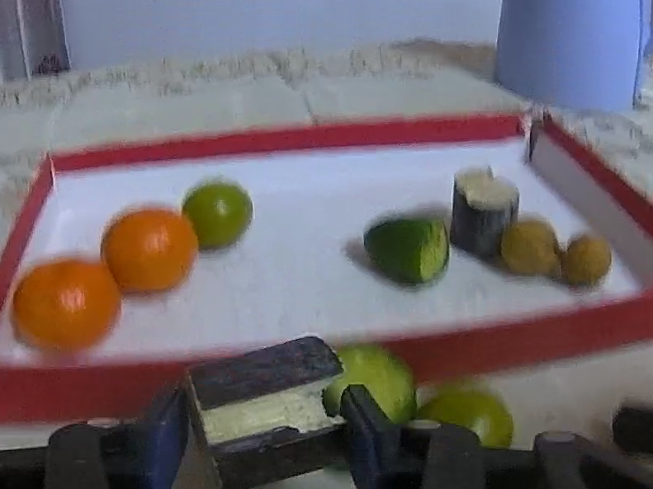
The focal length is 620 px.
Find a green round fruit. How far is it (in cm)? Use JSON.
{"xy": [217, 210], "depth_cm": 29.6}
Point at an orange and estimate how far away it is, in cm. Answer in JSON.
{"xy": [149, 247], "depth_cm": 26.1}
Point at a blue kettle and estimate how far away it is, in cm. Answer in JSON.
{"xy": [579, 35], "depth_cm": 47.8}
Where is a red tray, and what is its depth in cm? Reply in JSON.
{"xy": [295, 277], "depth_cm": 29.0}
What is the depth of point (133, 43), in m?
1.26
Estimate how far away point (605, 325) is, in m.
0.22
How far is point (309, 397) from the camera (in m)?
0.14
